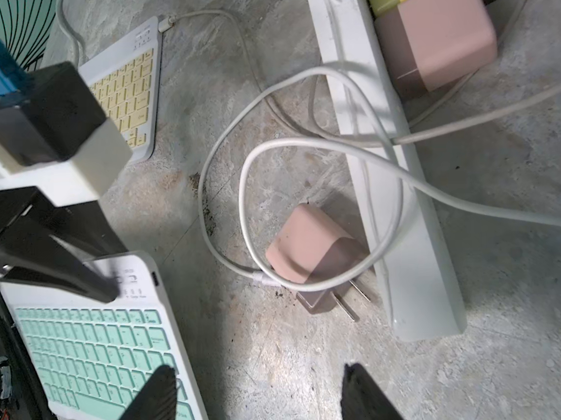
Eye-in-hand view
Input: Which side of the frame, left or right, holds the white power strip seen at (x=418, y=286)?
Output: right
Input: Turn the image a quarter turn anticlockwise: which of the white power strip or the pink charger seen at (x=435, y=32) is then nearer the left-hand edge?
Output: the pink charger
